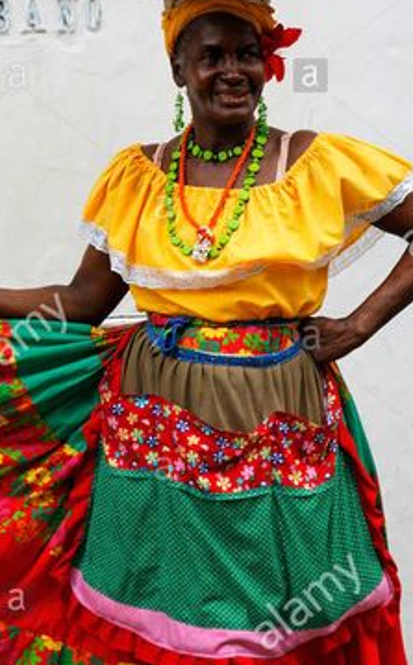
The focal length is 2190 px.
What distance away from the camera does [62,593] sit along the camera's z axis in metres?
4.76

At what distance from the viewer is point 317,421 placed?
179 inches

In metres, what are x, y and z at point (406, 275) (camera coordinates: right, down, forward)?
(0.42, -0.12, 4.57)

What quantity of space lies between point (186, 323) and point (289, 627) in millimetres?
661

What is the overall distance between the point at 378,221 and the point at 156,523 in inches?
30.7

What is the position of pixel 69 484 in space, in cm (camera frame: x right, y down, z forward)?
(-30, 33, 478)

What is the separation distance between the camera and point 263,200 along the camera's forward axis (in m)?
4.49

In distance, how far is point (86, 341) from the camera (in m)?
4.76

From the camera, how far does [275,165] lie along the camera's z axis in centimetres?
455

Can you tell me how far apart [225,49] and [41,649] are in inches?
53.8

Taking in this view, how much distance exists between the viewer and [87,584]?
15.4 ft

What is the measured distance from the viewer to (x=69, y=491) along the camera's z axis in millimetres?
4779

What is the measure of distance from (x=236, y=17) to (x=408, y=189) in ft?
1.64

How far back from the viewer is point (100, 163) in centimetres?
531

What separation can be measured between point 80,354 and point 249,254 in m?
0.54

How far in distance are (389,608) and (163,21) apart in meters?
1.33

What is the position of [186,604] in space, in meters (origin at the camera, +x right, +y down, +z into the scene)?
(-0.04, 0.56, 4.50)

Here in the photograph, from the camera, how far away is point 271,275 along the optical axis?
447 cm
